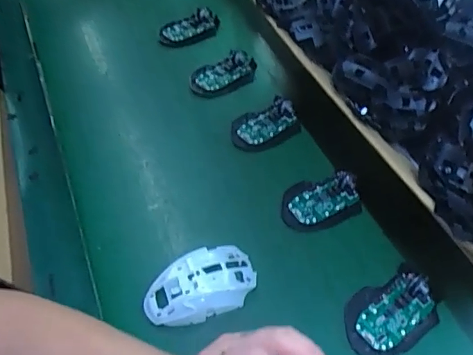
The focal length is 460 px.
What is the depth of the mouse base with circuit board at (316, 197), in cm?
57.1
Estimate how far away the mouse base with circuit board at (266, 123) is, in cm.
65.4
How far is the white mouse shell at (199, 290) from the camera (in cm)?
47.7
